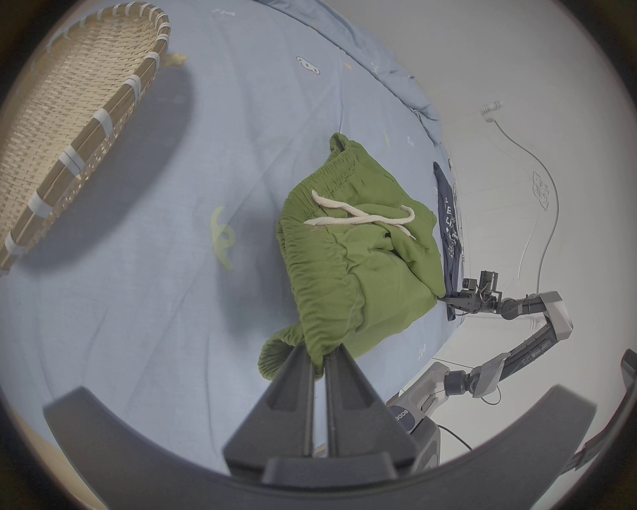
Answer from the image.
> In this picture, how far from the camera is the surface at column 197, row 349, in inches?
4.5 inches from the camera.
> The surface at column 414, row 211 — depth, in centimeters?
About 27.2 centimeters from the camera.
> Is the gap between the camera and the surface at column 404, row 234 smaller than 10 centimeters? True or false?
false
